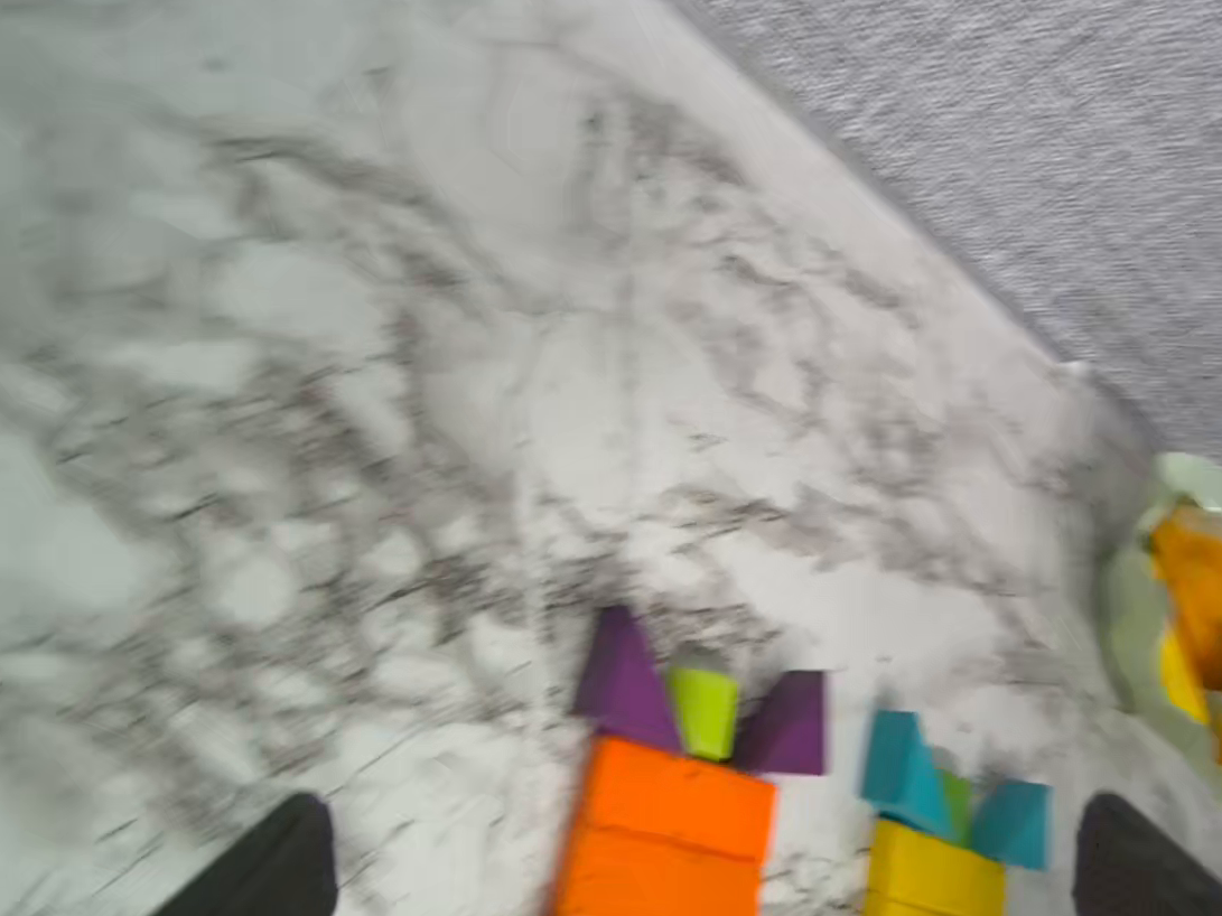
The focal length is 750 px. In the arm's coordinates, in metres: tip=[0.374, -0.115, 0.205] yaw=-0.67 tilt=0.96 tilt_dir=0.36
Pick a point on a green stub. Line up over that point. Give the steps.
Green stub: at (706, 695)
Spot straight below the gripper: (330, 728)
Offset right in the image ≈ 0.138 m
Offset up in the image ≈ 0.007 m
Image right, in the arm's axes = (cos(yaw), sin(yaw)) = (cos(-0.67), sin(-0.67)) = (0.784, -0.621)
Image up, in the arm's axes = (-sin(yaw), cos(yaw)) = (0.621, 0.784)
Move = offset right * image right + offset up * image up = 0.138 * (0.784, -0.621) + 0.007 * (0.621, 0.784) = (0.113, -0.080) m
Target = tip + move = (0.374, -0.115) + (0.113, -0.080) = (0.487, -0.195) m
Length of the move = sqrt(0.113^2 + (-0.080)^2) = 0.138 m
Already lined up (within 0.02 m)? 0.138 >= 0.02, so no
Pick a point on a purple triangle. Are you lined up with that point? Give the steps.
Purple triangle: at (616, 691)
Spot straight below the gripper: (330, 728)
Offset right in the image ≈ 0.090 m
Offset up in the image ≈ 0.010 m
Image right, in the arm's axes = (cos(yaw), sin(yaw)) = (cos(-0.67), sin(-0.67)) = (0.784, -0.621)
Image up, in the arm's axes = (-sin(yaw), cos(yaw)) = (0.621, 0.784)
Move = offset right * image right + offset up * image up = 0.090 * (0.784, -0.621) + 0.010 * (0.621, 0.784) = (0.077, -0.048) m
Target = tip + move = (0.374, -0.115) + (0.077, -0.048) = (0.451, -0.163) m
Length of the move = sqrt(0.077^2 + (-0.048)^2) = 0.091 m
Lined up (within 0.02 m)? 0.091 >= 0.02, so no
